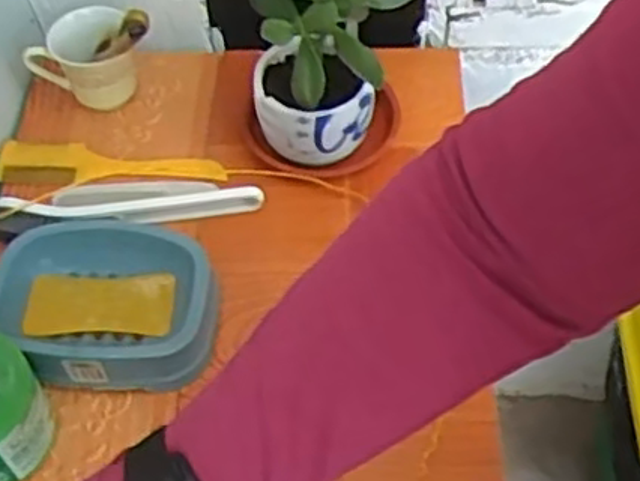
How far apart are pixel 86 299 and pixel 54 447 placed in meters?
0.107

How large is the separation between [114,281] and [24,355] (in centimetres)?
9.4

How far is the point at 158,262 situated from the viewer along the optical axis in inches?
25.91

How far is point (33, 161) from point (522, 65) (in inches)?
18.10

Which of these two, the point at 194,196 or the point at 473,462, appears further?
the point at 194,196

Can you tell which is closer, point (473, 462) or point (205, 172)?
point (473, 462)

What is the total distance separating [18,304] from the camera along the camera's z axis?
26.09 inches

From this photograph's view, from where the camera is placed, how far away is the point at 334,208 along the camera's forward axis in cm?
71.4

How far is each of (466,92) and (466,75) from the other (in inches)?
0.61

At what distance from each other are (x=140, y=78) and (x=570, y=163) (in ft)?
1.940

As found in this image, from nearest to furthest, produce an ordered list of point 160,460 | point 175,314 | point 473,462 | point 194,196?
point 160,460
point 473,462
point 175,314
point 194,196

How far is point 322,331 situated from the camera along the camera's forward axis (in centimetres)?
36.4

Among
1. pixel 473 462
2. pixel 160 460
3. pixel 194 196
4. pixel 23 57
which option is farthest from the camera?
pixel 23 57

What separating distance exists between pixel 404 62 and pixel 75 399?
41.9 centimetres

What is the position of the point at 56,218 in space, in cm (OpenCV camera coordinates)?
(-20.3, -1.7, 69.6)

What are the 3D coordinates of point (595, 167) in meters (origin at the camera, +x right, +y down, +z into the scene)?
(0.091, -0.024, 0.300)

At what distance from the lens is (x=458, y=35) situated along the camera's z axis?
84.5cm

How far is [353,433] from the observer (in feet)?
1.246

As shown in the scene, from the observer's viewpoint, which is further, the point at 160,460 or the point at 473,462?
the point at 473,462

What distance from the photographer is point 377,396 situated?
371 mm

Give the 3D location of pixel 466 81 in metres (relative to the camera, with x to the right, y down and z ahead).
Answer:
(0.140, -0.152, 0.869)

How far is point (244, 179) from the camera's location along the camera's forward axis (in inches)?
28.68

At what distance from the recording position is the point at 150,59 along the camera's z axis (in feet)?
2.758
